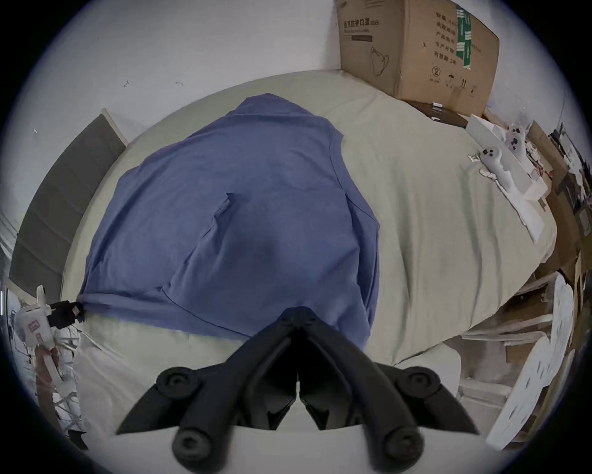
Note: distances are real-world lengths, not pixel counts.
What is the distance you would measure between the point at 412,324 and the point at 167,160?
0.576 m

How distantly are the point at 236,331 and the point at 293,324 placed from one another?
0.318 feet

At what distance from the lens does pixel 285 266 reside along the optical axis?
0.173m

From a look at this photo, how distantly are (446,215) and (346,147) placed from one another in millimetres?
185

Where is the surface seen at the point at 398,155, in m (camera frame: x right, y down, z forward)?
(0.169, -0.134, 0.237)

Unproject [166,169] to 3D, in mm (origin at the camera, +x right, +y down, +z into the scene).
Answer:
(-314, -164, 328)

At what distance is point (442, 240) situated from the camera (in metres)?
0.163

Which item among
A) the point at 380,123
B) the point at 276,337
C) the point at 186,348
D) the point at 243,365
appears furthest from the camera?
the point at 380,123

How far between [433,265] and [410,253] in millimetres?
32

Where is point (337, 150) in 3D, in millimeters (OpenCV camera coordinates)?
(66, -139, 255)

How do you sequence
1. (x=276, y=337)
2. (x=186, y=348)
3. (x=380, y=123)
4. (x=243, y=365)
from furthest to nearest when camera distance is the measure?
(x=380, y=123) → (x=186, y=348) → (x=276, y=337) → (x=243, y=365)

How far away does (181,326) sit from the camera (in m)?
0.156

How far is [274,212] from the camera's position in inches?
7.98

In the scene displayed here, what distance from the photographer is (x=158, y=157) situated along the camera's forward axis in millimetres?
385

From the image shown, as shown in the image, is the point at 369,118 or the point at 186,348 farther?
the point at 369,118

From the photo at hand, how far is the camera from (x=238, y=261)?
18.3 cm

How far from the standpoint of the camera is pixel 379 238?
0.177 meters

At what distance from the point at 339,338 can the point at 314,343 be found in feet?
0.040

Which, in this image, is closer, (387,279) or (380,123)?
(387,279)

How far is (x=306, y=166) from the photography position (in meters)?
0.244

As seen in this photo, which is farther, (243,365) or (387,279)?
(387,279)

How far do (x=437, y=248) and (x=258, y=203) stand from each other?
0.740 feet

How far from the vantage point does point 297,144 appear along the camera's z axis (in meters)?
0.276
